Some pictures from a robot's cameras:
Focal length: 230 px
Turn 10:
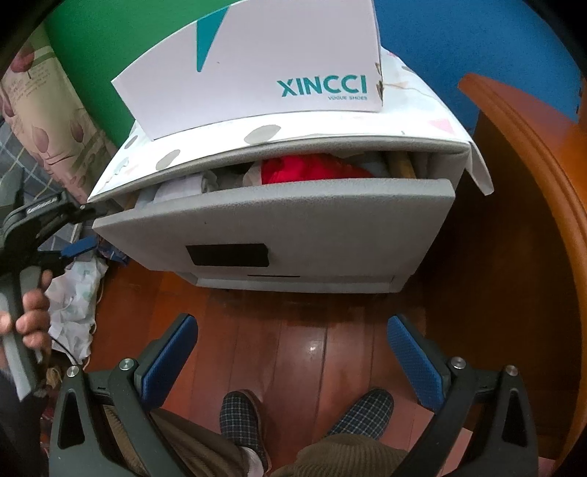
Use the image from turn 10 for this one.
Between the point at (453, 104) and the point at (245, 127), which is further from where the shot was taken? The point at (453, 104).
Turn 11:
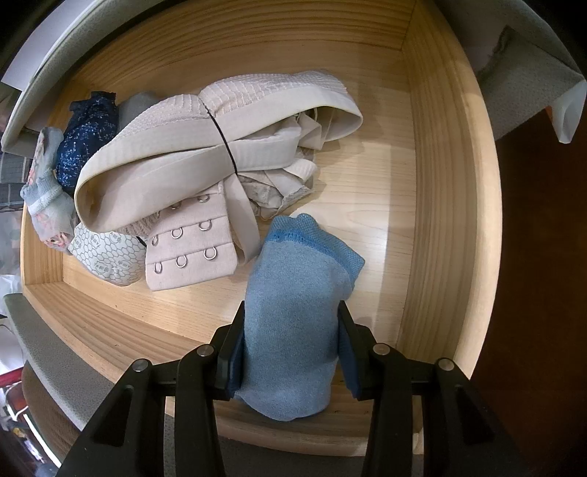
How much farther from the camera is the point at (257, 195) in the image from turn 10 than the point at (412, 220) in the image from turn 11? 0.031 m.
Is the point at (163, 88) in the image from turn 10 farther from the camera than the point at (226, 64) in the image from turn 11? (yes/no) Yes.
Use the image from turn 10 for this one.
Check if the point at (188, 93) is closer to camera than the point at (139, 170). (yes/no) Yes.
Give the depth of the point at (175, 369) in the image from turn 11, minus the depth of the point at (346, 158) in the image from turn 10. -0.141 m.
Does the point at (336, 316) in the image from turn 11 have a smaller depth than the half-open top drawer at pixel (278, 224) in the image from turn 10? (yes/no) Yes.
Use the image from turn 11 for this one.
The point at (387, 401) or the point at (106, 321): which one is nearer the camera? The point at (387, 401).
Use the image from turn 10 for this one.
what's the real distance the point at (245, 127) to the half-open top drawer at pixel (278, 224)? 0.093 m.
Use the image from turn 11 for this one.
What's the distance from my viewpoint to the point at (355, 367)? 0.071 m.
